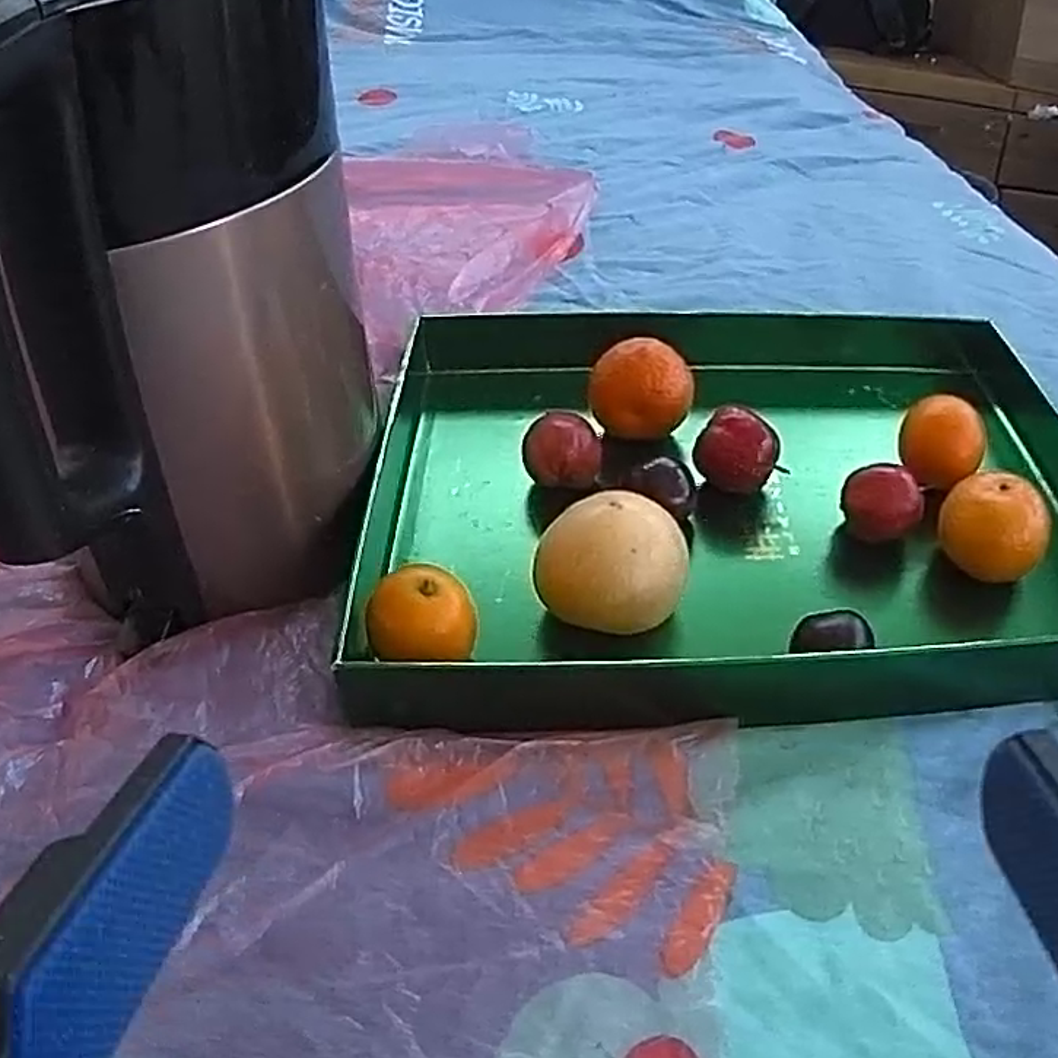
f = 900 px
- If this image were mirrored left-to-right, would the kettle then be to the left or right of the large fruit seen at <612, 562>?
- right
- Suppose scene points in front of the lens get negative z values. Which object's z is the minimum of the two, the large fruit seen at <612, 562> or the kettle?
- the large fruit
- Spin the picture a full turn in its own plane. Which side of the kettle is the large fruit seen at <612, 562> on then, left or right?
- right
- If the true camera distance of the kettle were mistakenly recorded as the distance of the large fruit seen at <612, 562>, would the recorded value for the large fruit seen at <612, 562> be too low or too high?
- too low
